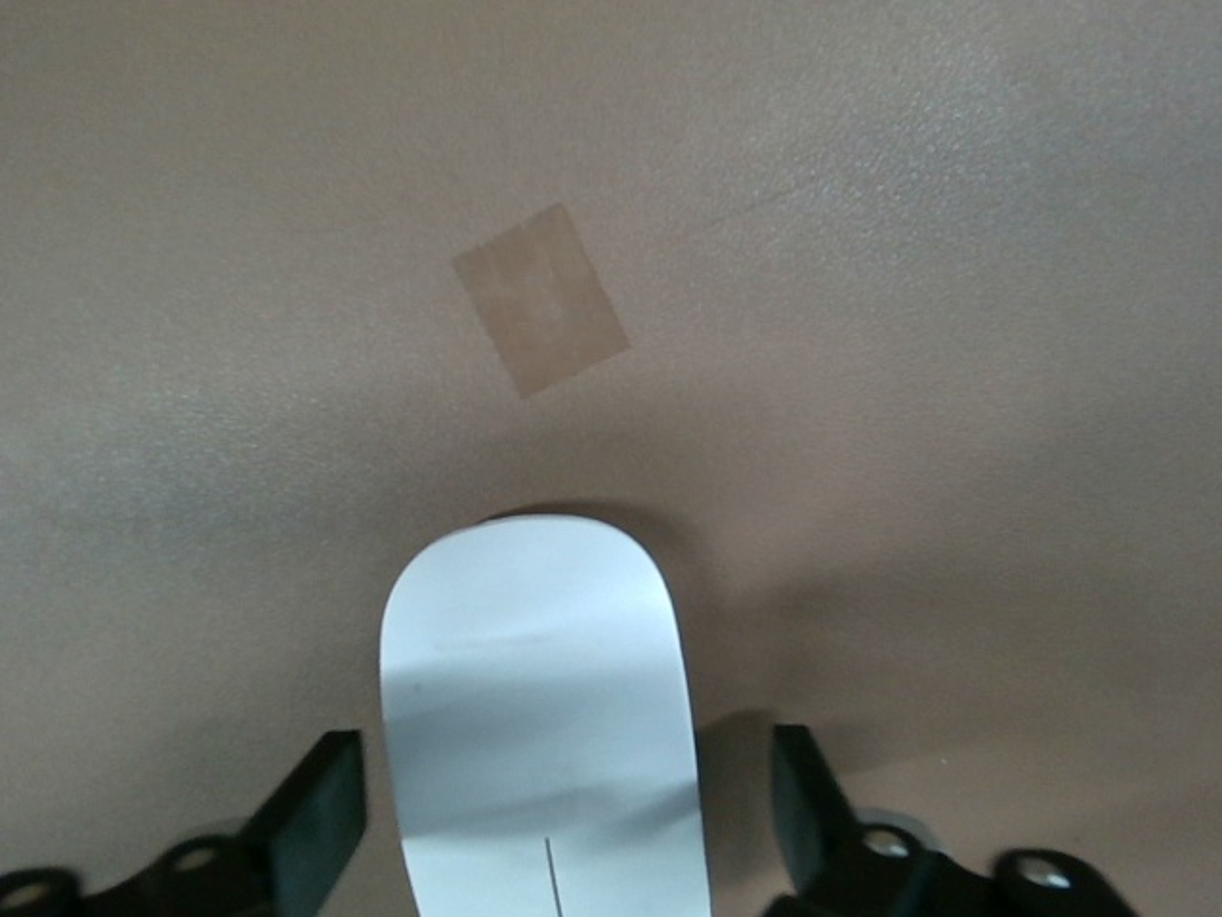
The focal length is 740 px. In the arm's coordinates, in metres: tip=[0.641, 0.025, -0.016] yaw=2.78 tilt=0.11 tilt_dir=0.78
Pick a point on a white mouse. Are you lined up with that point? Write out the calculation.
White mouse: pixel (537, 709)
Spot straight below the gripper: (570, 746)
Offset right in the image ≈ -0.003 m
Offset up in the image ≈ 0.021 m
Image right, in the arm's axes = (cos(yaw), sin(yaw)) = (cos(2.78), sin(2.78)) = (-0.935, 0.354)
Image up, in the arm's axes = (-sin(yaw), cos(yaw)) = (-0.354, -0.935)
Move = offset right * image right + offset up * image up = -0.003 * (-0.935, 0.354) + 0.021 * (-0.354, -0.935) = (-0.005, -0.021) m
Goal = tip + move = (0.641, 0.025) + (-0.005, -0.021) = (0.636, 0.004) m
Length of the move = sqrt((-0.005)^2 + (-0.021)^2) = 0.022 m
Lined up (within 0.02 m)? 0.022 >= 0.02, so no
